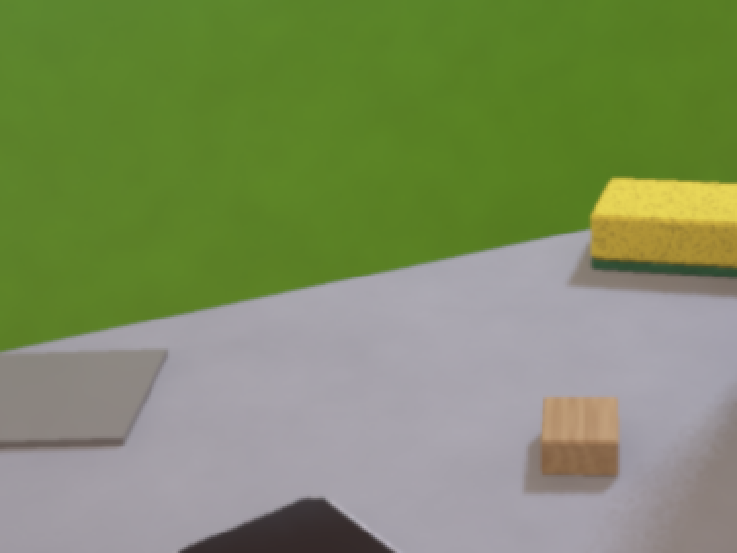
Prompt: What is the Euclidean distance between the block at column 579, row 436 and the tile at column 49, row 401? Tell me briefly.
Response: Somewhere around 24.8 cm.

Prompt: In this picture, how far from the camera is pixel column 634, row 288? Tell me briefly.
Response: 74.0 cm.

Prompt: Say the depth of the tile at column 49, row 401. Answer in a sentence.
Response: The tile at column 49, row 401 sits about 65.9 cm away.

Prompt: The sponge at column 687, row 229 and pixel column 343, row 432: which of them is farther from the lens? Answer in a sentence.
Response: The farther one is the sponge at column 687, row 229.

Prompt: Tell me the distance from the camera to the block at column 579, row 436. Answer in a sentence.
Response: The camera is 56.6 cm from the block at column 579, row 436.

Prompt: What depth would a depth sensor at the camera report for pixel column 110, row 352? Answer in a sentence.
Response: It's about 70.3 cm away.

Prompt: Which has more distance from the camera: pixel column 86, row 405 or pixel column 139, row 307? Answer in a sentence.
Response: It would be pixel column 139, row 307.

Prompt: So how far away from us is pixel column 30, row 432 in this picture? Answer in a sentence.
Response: It's 63.2 cm away.

